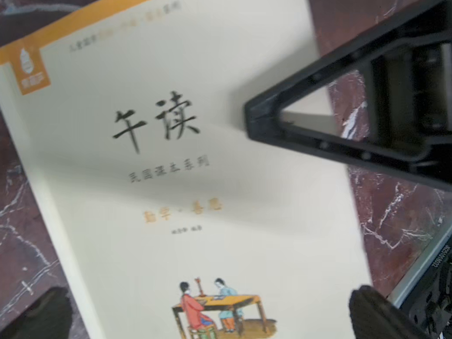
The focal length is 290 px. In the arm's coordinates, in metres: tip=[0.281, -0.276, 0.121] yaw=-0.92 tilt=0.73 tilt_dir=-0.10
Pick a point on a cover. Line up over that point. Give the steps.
Cover: pixel (176, 189)
Going straight down, the gripper lands at: (143, 240)
Gap right in the picture ≈ 0.011 m
Gap up in the picture ≈ 0.026 m
Picture right, in the arm's axes = (cos(yaw), sin(yaw)) = (cos(-0.92), sin(-0.92)) = (0.606, -0.796)
Picture up, in the arm's axes = (-sin(yaw), cos(yaw)) = (0.796, 0.606)
Move = gap right × picture right + gap up × picture up = 0.011 × (0.606, -0.796) + 0.026 × (0.796, 0.606) = (0.027, 0.007) m
New position = tip + move = (0.281, -0.276) + (0.027, 0.007) = (0.308, -0.269) m
Distance to move = √(0.027² + 0.007²) = 0.028 m
Lined up before the move (within 0.02 m)? 0.028 ≥ 0.02, so no
